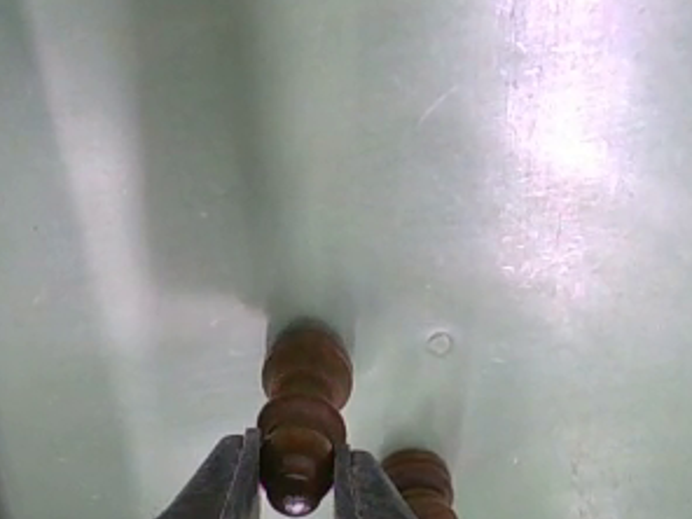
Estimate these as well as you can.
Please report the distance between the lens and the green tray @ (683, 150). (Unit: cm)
About 16.4 cm.
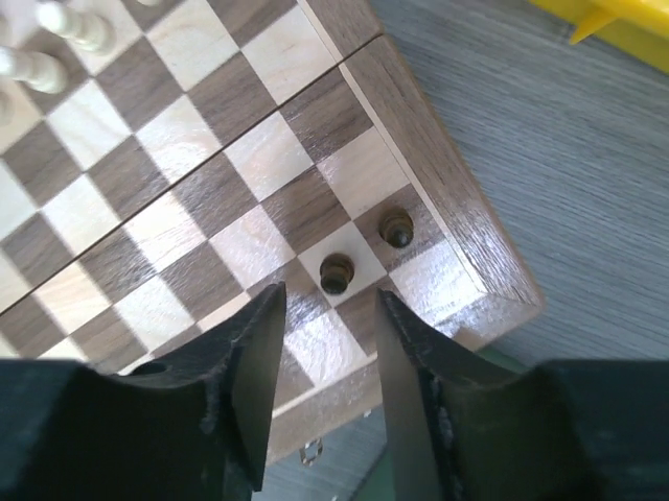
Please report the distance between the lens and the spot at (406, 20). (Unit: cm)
About 18.8 cm.
